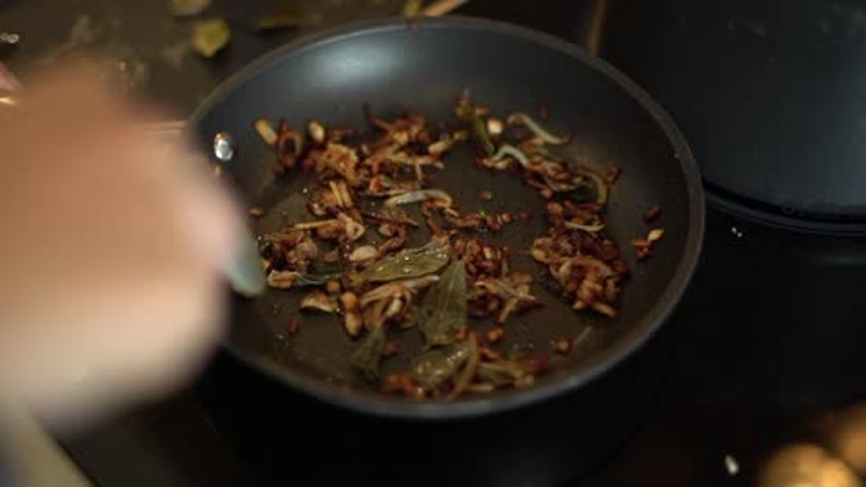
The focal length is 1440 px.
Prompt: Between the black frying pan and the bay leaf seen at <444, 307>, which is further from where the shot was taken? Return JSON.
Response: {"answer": "black frying pan"}

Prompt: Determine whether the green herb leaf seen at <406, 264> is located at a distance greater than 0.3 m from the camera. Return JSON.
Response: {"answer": true}

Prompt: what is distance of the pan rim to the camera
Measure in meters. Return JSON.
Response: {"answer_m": 0.573}

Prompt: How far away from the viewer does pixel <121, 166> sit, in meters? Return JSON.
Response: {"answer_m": 0.690}

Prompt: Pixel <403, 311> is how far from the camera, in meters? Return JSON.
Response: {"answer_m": 0.661}

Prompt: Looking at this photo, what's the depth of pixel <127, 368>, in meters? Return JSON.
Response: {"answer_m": 0.650}

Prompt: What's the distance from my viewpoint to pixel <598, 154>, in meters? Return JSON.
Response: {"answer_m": 0.744}

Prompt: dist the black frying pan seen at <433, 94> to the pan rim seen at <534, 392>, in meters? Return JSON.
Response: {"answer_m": 0.252}

